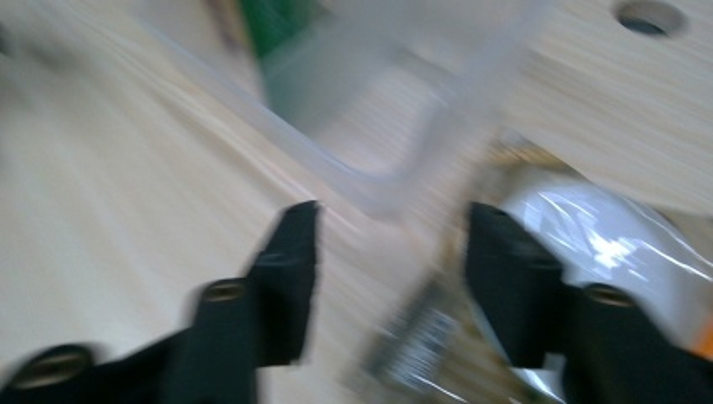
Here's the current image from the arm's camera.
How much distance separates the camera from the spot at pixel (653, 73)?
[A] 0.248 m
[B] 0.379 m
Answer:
[A] 0.248 m
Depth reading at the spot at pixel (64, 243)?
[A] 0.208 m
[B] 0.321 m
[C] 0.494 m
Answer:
[A] 0.208 m
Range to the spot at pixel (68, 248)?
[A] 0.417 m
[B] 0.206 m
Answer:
[B] 0.206 m
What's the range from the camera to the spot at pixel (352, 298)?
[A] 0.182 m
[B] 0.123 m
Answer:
[A] 0.182 m
